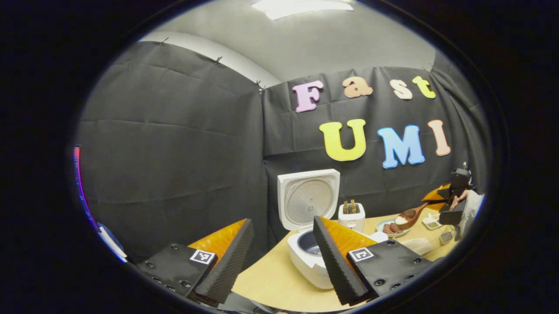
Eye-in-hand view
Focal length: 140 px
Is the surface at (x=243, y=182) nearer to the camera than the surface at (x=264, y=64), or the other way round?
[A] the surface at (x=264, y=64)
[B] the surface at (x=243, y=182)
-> [B] the surface at (x=243, y=182)
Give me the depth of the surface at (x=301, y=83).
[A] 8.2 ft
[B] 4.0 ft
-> [B] 4.0 ft
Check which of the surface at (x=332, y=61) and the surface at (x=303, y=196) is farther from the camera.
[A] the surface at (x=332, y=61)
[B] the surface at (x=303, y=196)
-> [A] the surface at (x=332, y=61)
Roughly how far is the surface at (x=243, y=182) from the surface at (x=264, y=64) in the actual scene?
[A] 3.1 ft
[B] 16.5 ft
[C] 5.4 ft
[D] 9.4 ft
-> [D] 9.4 ft
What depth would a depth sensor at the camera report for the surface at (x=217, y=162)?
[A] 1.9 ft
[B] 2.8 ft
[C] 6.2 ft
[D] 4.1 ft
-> [B] 2.8 ft
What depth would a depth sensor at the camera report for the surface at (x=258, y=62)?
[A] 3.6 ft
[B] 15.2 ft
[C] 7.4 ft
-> [C] 7.4 ft
